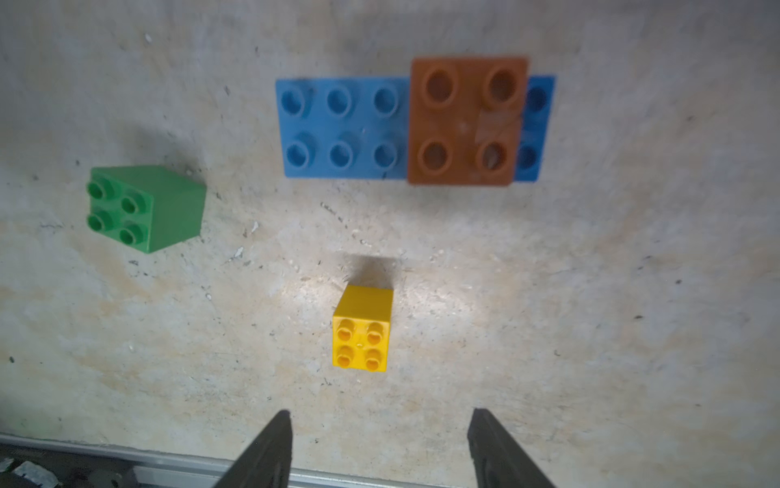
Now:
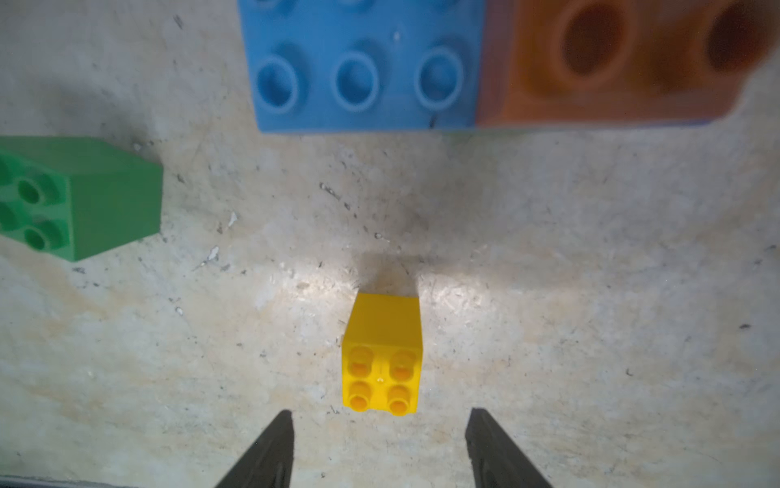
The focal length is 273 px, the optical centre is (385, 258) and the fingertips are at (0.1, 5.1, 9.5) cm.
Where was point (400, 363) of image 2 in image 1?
[373, 331]
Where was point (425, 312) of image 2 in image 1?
[398, 301]
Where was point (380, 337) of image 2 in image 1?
[360, 313]
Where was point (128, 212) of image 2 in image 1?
[183, 220]
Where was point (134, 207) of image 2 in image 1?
[187, 216]
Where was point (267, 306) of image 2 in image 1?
[277, 294]
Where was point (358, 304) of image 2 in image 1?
[346, 293]
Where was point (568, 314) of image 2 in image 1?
[506, 305]
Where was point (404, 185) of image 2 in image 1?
[382, 205]
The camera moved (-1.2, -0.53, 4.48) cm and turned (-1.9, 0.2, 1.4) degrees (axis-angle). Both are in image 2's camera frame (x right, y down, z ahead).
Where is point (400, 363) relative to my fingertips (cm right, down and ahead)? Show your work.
Match in image 1: (373, 331)
Lens distortion: small
Without the rotation = (373, 331) rotated by (1.9, -0.2, -1.4) degrees = (374, 322)
Shift in y = 322 − 363 = -41 px
Pixels from centre = 322 − 258 = 64 px
Depth = (focal length × move down − pixels from centre × move ahead) ÷ shift = (273 × (-0.53) − 64 × 4.48) ÷ (-41) = (-144.69 − 286.72) ÷ (-41) = -431.41 ÷ (-41) = 10.5 cm
Right of the camera ≈ 0.6 cm
Down from the camera ≈ 3.8 cm
From the fingertips = (right, down, depth) − fingertips = (0.6, 3.8, 10.5) − (0.1, 5.1, 9.5) = (0.5, -1.3, 1.0) cm
Between the fingers? maybe
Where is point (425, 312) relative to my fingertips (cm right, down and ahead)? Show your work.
Match in image 1: (398, 301)
Lens distortion: small
Without the rotation = (398, 301) rotated by (1.9, -0.2, -1.4) degrees = (398, 291)
Shift in x = 398 − 425 = -27 px
Pixels from centre = 398 − 385 = 13 px
Depth = (focal length × move right − pixels from centre × move ahead) ÷ shift = (273 × (-1.2) − 13 × 4.48) ÷ (-27) = (-327.6 − 58.24) ÷ (-27) = -385.84 ÷ (-27) = 14.3 cm
Right of the camera ≈ 2.1 cm
Down from the camera ≈ 2.6 cm
From the fingertips = (right, down, depth) − fingertips = (2.1, 2.6, 14.3) − (0.1, 5.1, 9.5) = (2.0, -2.5, 4.8) cm
Between the fingers? no
